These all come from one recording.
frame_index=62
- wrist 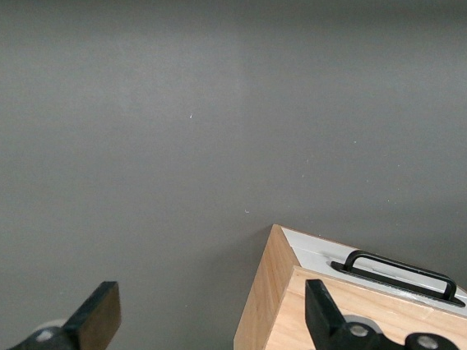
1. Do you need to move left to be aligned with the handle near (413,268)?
Nope.
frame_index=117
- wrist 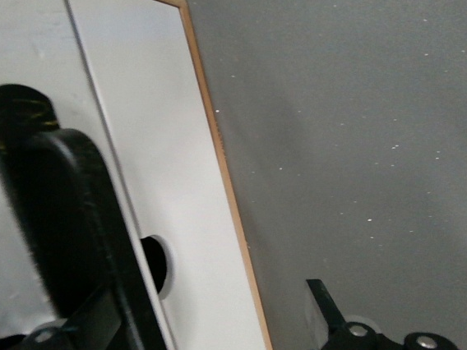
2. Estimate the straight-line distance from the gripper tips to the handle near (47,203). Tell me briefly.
approx 9.2 cm
